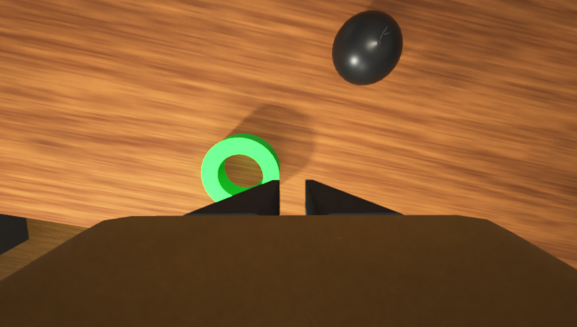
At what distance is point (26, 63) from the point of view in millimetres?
154

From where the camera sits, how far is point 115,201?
0.599 ft

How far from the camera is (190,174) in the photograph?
0.177m

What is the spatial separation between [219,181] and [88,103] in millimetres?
109

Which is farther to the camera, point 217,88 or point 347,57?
point 217,88

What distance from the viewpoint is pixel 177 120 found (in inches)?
6.50

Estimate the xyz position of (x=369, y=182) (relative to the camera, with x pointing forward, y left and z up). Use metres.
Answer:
(0.180, -0.065, -0.015)

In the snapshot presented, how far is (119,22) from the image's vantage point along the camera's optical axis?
0.147m

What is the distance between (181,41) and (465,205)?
249 millimetres

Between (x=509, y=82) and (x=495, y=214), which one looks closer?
(x=509, y=82)

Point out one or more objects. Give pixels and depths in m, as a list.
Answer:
- ball (367, 48): 0.117 m

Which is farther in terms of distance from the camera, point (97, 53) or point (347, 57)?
point (97, 53)

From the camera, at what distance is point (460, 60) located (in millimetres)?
156

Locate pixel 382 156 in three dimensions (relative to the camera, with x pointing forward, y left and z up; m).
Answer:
(0.174, -0.073, 0.005)

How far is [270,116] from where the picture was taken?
0.541 ft

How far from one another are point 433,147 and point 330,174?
0.080 metres

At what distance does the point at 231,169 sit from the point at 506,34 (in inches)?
8.37

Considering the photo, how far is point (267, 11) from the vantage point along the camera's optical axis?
0.146 meters
